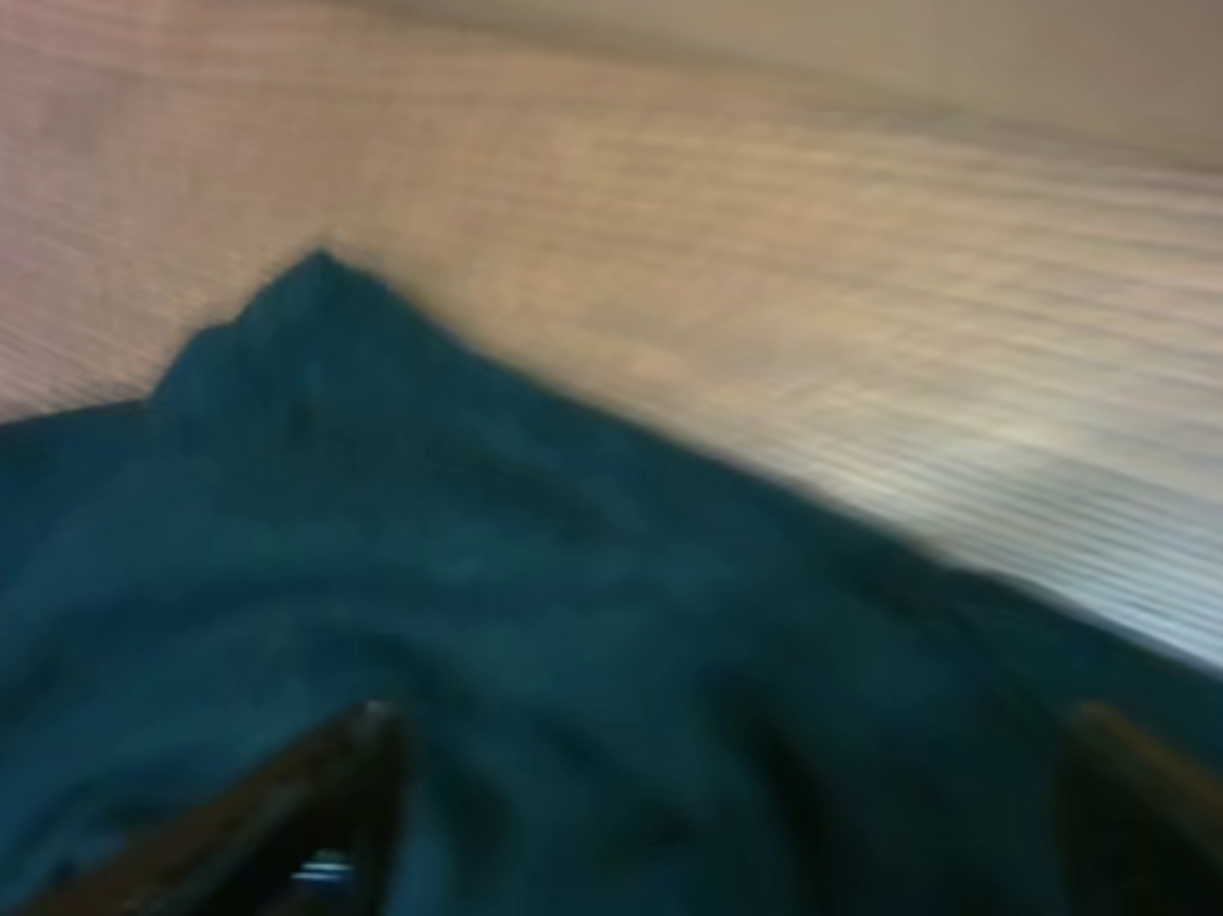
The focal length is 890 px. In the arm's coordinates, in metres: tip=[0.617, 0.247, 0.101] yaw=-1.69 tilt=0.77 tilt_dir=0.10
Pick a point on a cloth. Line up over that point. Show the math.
Cloth: at (737, 702)
Going straight down, the gripper lands at: (824, 729)
Offset right in the image ≈ -0.019 m
Offset up in the image ≈ 0.005 m
Image right, in the arm's axes = (cos(yaw), sin(yaw)) = (cos(-1.69), sin(-1.69)) = (-0.119, -0.993)
Image up, in the arm's axes = (-sin(yaw), cos(yaw)) = (0.993, -0.119)
Move = offset right × image right + offset up × image up = -0.019 × (-0.119, -0.993) + 0.005 × (0.993, -0.119) = (0.007, 0.018) m
Goal = tip + move = (0.617, 0.247) + (0.007, 0.018) = (0.624, 0.265) m
Length of the move = √(0.007² + 0.018²) = 0.019 m
Lined up to begin with (within 0.02 m)? 0.019 < 0.02, so yes
